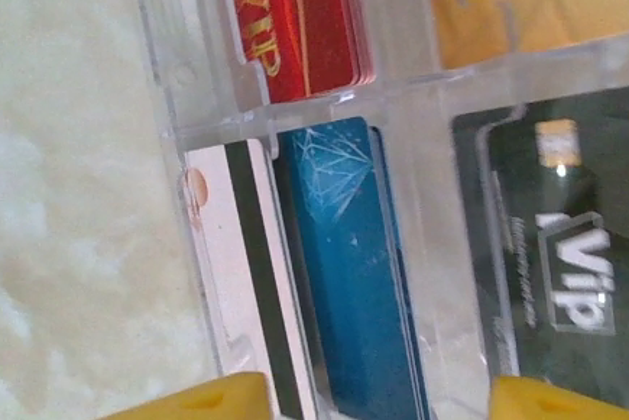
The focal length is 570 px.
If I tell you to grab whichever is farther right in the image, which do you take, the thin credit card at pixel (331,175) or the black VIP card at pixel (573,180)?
the black VIP card
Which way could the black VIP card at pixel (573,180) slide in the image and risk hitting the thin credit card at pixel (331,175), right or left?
left
